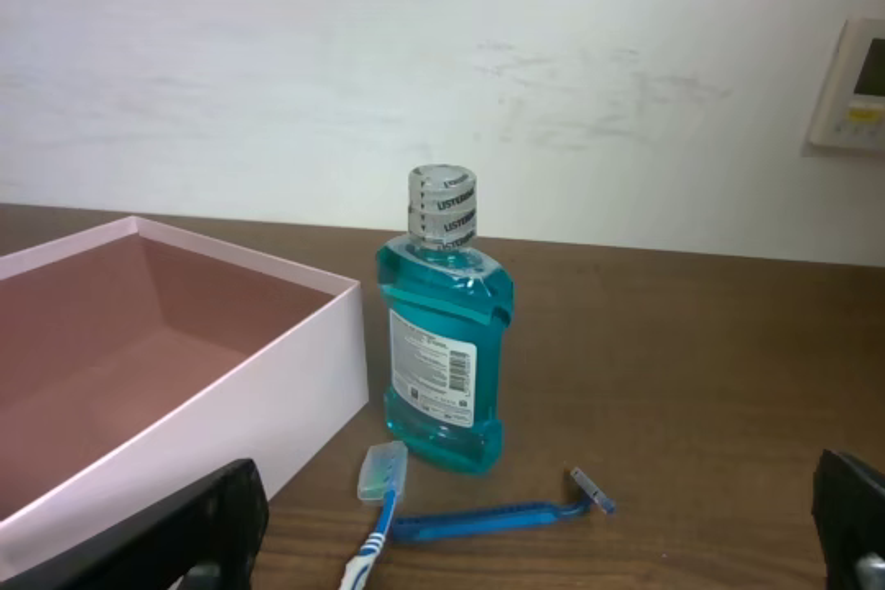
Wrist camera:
The approach-axis offset between the TCP and the toothbrush at (384,469) is 16.0 cm.
On the wrist cam picture, the blue razor at (413,530) is away from where the fingers aim, vertically, by 15.1 cm down.
Only counting the approach direction, the mouthwash at (446,285) is forward of the fingertip plane by 16.0 cm.
The axial distance from the jaws to the blue razor at (413,530) is 12.3 cm.
Relative to my fingers, the toothbrush at (384,469) is on my left.
To be in line with the blue razor at (413,530), the fingertips should slide 5.5 cm to the left.
